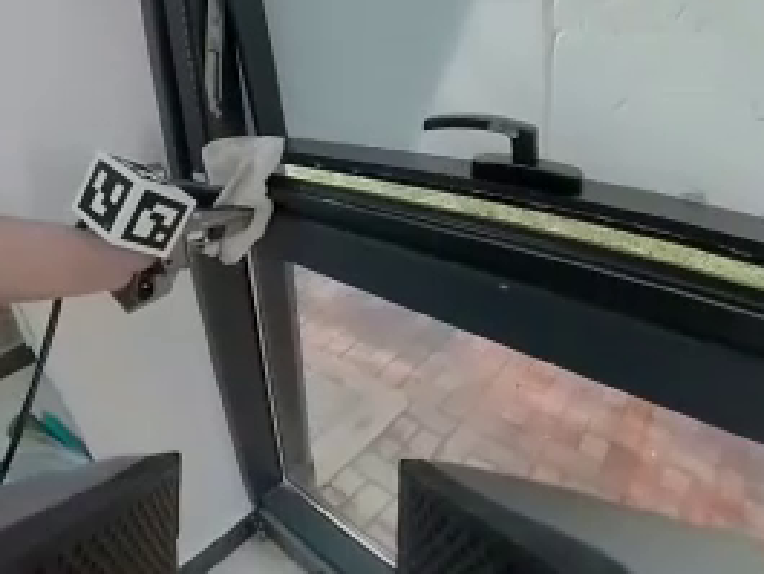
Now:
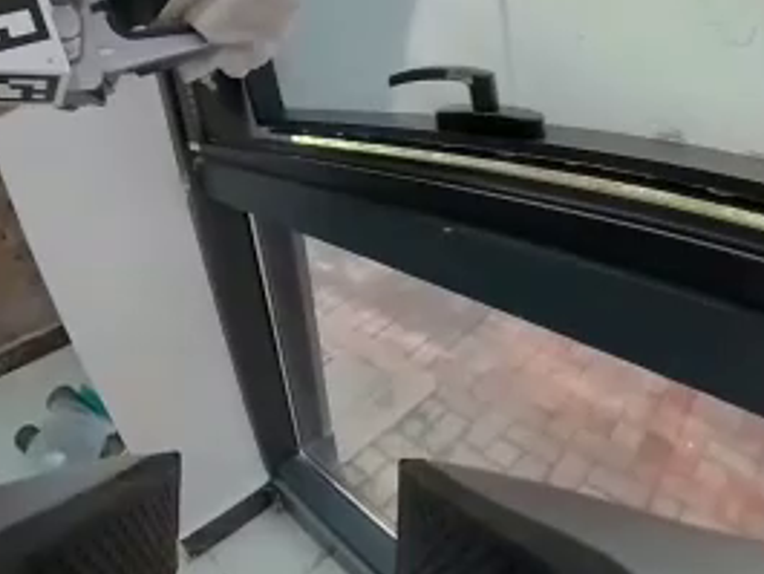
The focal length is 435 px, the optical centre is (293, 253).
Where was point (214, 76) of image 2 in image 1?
[221, 106]
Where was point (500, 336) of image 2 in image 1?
[466, 354]
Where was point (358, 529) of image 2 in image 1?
[345, 551]
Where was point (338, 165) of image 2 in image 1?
[378, 212]
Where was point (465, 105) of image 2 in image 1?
[504, 156]
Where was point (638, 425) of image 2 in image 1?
[603, 437]
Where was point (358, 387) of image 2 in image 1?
[331, 407]
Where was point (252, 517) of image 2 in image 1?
[235, 547]
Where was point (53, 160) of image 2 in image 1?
[42, 185]
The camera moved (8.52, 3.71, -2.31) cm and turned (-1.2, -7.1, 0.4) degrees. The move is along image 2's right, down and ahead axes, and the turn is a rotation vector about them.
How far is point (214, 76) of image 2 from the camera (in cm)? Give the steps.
In image 1: (221, 106)
Lens distortion: too large to triangulate
Depth by eye ≈ 60.4 cm
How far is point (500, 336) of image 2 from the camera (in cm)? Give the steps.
In image 1: (466, 354)
Lens distortion: too large to triangulate
Depth by eye ≈ 153.1 cm
